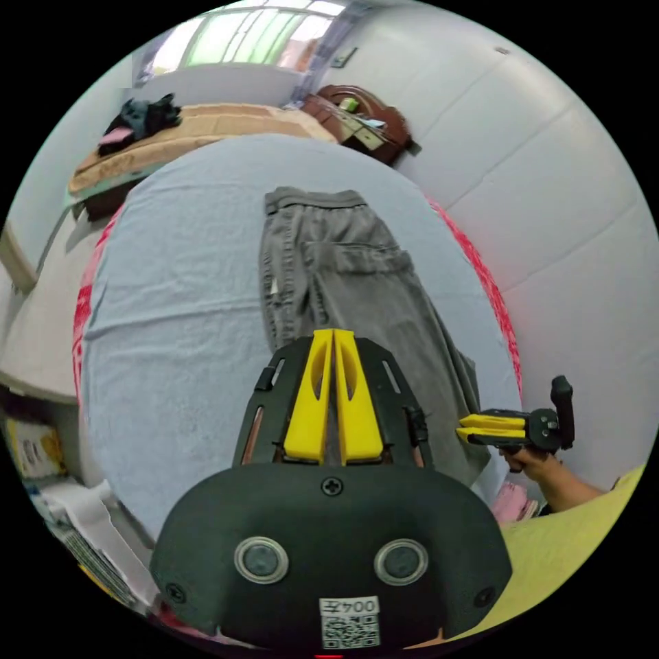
- Give me the range from the camera to the surface at (218, 188). Tell me briefly.
- 246 millimeters.
- Determine the distance from the surface at (218, 188) to the surface at (383, 275). Tell me briefly.
- Somewhere around 335 millimeters.
- What's the depth to the surface at (202, 440)? Tell me briefly.
- Estimated at 145 millimeters.
- What's the depth to the surface at (482, 241)? Tell me briefly.
- 725 millimeters.
- what is distance of the surface at (473, 194) to the camera
Answer in a sentence.
- I'd say 666 millimeters.
- Can you tell how far the surface at (364, 261) is from the camera? Answer in a sentence.
- Its depth is about 276 millimeters.
